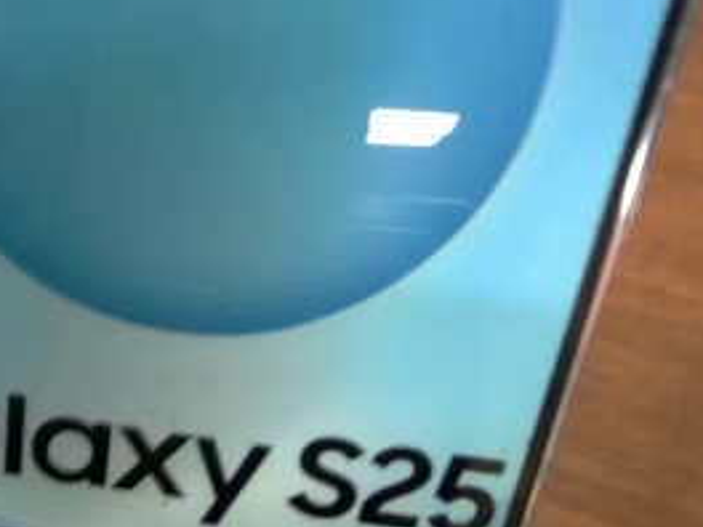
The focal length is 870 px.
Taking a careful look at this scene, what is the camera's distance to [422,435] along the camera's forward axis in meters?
0.076

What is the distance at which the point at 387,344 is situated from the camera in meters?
0.073

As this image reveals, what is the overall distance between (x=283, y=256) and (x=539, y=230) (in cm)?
2.0

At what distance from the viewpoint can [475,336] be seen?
0.242 feet

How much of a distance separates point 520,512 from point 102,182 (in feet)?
0.150

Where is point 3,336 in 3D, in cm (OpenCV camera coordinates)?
(-2.9, 0.6, 6.9)

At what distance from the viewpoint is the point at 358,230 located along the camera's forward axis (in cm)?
7.0

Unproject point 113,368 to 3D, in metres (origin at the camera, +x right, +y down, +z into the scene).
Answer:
(-0.020, 0.009, 0.071)

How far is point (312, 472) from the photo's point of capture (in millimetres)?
76

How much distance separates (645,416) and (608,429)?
13 millimetres

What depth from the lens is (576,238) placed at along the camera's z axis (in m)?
0.072

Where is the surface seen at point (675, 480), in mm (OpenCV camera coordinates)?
(111, 77, 337)

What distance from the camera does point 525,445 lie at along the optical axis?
0.077 meters

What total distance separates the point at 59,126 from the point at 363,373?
32mm

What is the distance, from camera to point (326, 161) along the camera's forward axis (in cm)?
6.8

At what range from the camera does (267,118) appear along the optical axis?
0.219 feet

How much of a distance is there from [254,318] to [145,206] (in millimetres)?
13
